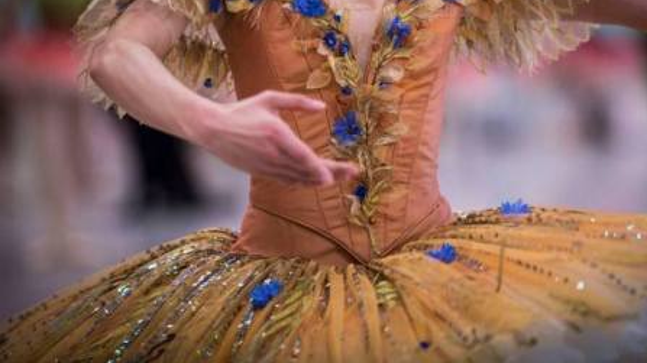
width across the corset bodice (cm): 25
